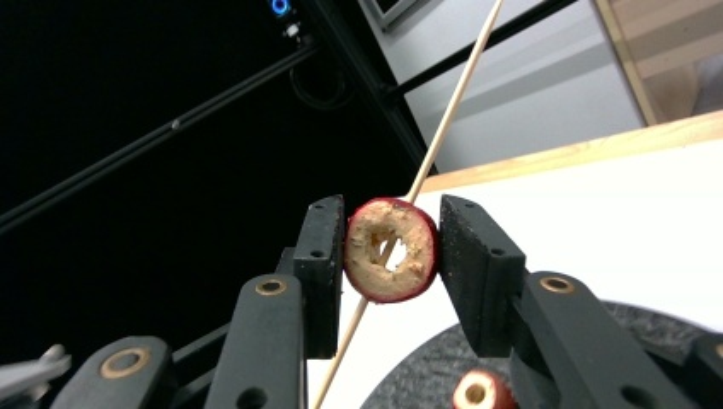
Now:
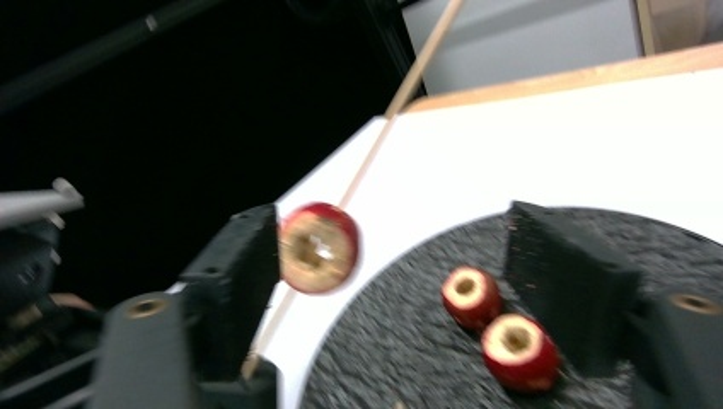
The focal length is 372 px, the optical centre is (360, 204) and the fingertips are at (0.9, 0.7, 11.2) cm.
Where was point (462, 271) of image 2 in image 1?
[473, 376]
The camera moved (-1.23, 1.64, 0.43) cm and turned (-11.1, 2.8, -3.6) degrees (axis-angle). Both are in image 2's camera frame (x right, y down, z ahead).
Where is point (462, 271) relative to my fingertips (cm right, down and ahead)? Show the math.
Match in image 1: (473, 376)
Lens distortion: small
With the camera's turn undone = (473, 376) rotated by (11.1, -2.8, 3.6) degrees = (439, 299)
Disparity in y = 299 - 271 = 28 px
Pixels from centre = 299 - 204 = 95 px
Depth = (focal length * move down - pixels from centre * move ahead) / disparity = (372 * 1.64 - 95 * 0.43) / 28 = (610.08 - 40.85) / 28 = 569.23 / 28 = 20.3 cm
Right of the camera = (x - centre x) * depth / focal length = (462 - 360) * 20.3 / 372 = 5.6 cm
Down from the camera = (y - centre y) * depth / focal length = (271 - 204) * 20.3 / 372 = 3.7 cm
Offset = (right, down, depth) - fingertips = (5.6, 3.7, 20.3) - (0.9, 0.7, 11.2) = (4.7, 3.0, 9.1) cm
Is that point where the fingertips would close? no
